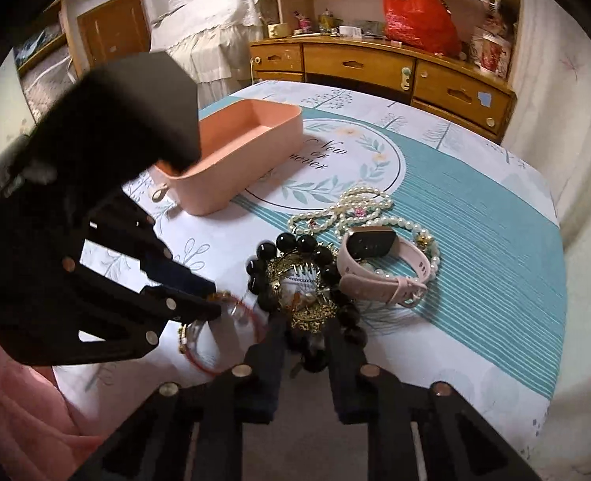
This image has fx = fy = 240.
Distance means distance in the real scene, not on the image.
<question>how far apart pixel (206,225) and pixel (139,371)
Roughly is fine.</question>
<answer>~0.15 m.</answer>
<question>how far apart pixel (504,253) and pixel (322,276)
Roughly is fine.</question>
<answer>~0.18 m.</answer>
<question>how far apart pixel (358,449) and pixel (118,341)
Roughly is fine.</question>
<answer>~0.14 m.</answer>
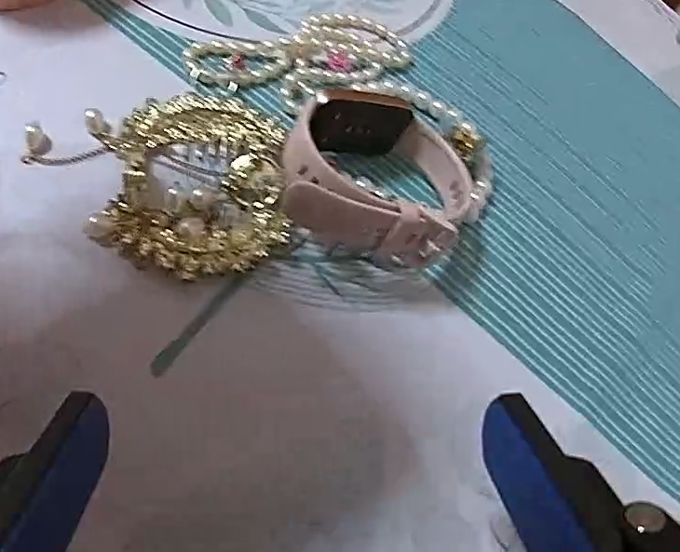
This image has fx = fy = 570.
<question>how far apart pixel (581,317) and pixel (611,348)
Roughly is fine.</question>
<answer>~0.02 m.</answer>
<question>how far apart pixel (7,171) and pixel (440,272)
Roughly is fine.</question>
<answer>~0.15 m.</answer>
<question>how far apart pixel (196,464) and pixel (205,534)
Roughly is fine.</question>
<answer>~0.02 m.</answer>
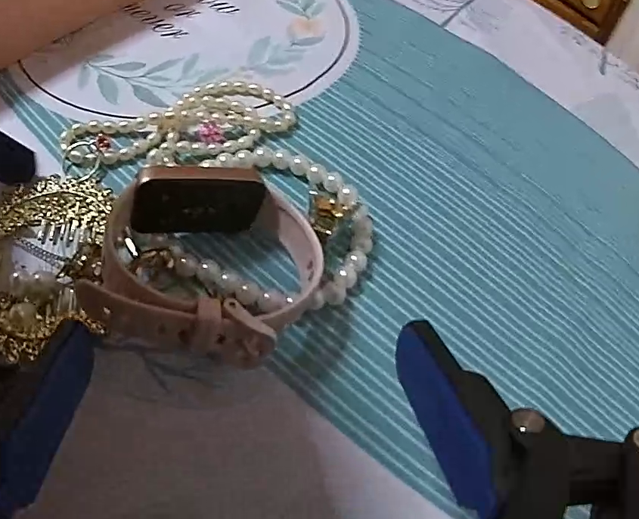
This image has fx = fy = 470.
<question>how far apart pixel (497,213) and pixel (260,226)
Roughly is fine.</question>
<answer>~0.10 m.</answer>
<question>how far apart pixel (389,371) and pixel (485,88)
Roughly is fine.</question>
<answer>~0.17 m.</answer>
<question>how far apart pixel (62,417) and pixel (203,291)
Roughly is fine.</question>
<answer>~0.07 m.</answer>
